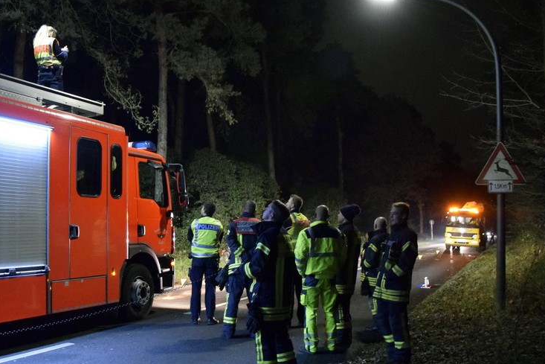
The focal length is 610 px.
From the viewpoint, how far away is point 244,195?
22.2 meters

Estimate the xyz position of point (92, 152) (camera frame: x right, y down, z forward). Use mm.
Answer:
(-2679, -443, 8918)

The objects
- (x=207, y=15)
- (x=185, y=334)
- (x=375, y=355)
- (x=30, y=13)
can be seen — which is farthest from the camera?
(x=207, y=15)

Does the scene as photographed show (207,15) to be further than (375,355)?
Yes

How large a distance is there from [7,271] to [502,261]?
752 centimetres

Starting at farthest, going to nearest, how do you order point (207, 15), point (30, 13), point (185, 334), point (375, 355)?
1. point (207, 15)
2. point (30, 13)
3. point (185, 334)
4. point (375, 355)

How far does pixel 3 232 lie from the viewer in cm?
737

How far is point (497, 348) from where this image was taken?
22.4 ft

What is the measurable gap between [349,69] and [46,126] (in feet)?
126

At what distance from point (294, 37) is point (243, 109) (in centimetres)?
412

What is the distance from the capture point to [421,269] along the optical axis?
68.1 feet

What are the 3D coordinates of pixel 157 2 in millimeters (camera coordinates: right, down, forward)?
(-3665, -5726, 19315)

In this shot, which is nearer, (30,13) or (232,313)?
(232,313)

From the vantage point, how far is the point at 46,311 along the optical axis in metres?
7.85

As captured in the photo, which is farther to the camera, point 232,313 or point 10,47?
point 10,47

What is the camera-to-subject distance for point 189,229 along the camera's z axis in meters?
9.49

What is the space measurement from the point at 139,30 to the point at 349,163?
1262 inches

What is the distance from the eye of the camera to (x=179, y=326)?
9.53 m

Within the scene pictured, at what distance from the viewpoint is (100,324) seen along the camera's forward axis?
382 inches

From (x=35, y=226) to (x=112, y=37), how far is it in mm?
12744

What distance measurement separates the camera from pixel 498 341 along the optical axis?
23.6 ft

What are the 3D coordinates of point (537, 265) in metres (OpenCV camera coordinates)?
(4.92, 1.55, 11.47)

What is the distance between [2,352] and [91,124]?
3398 mm
